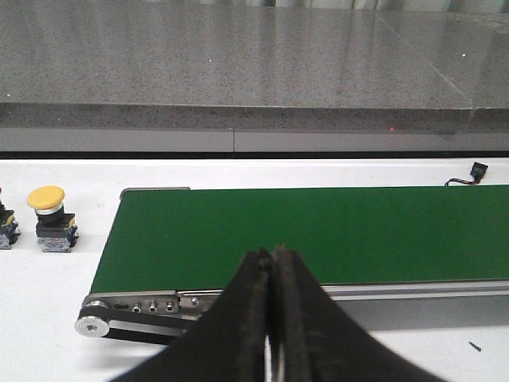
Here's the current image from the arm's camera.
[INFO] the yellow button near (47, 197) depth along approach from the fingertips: 33.2 cm.
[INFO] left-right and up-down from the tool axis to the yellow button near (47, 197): Left 24.0 cm, down 10.2 cm.
